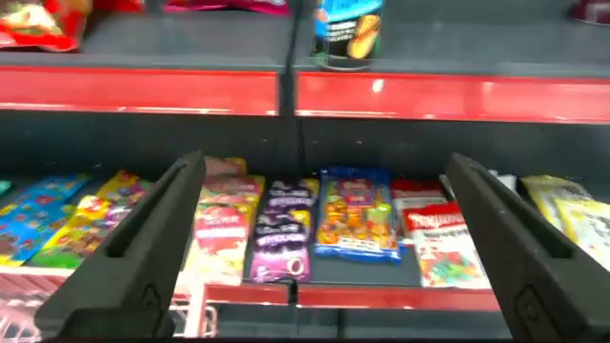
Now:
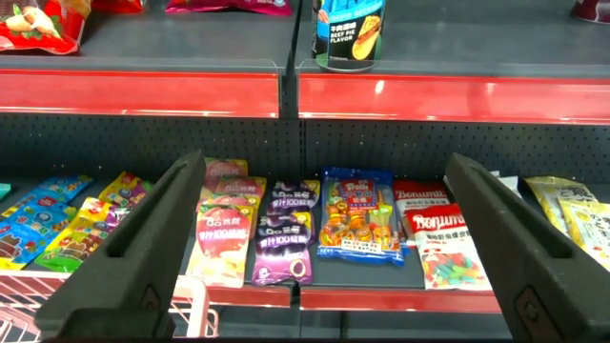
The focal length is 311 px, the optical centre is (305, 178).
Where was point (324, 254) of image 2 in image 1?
[322, 252]
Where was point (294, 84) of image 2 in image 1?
[293, 82]
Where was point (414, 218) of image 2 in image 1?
[411, 217]
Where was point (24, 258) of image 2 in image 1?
[22, 256]
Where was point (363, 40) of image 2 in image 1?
[362, 39]
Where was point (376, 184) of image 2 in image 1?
[374, 183]
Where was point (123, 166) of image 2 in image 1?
[121, 164]
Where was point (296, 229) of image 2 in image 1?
[295, 227]
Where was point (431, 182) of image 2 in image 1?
[428, 181]
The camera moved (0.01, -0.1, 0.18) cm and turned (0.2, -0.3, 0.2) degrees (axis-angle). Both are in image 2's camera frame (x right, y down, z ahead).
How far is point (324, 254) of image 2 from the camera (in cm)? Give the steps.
Match in image 1: (322, 252)
Lens distortion: small
Without the rotation = (322, 252) rotated by (-0.2, 0.3, -0.2) degrees = (324, 253)
Parallax in y = 253 - 254 = -1 px, too small to triangulate
Depth by eye ~ 58.5 cm
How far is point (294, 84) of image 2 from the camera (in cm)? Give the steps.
Match in image 1: (293, 82)
Lens distortion: small
Without the rotation = (293, 82) rotated by (-0.2, 0.3, -0.2) degrees = (294, 83)
Parallax in y = 83 - 84 = -1 px, too small to triangulate
Depth by eye ~ 28.7 cm
